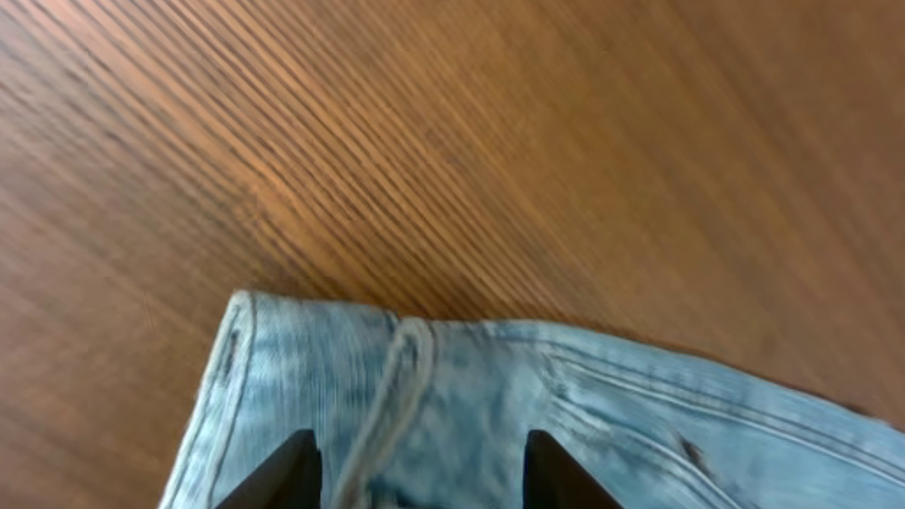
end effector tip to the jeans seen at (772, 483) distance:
0.188 meters
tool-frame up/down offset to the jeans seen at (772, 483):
0.101 meters down
